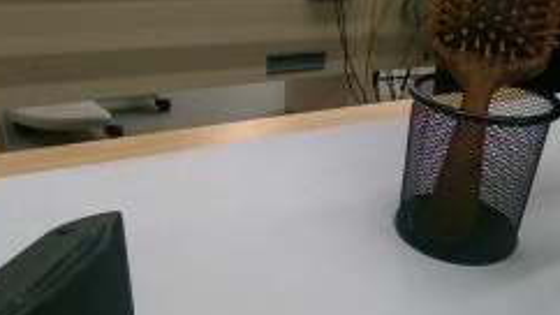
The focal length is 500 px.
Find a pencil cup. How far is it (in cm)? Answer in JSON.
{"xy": [473, 151], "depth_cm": 27.9}
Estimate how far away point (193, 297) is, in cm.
27.2
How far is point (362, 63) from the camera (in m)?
1.707
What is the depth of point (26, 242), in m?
0.306
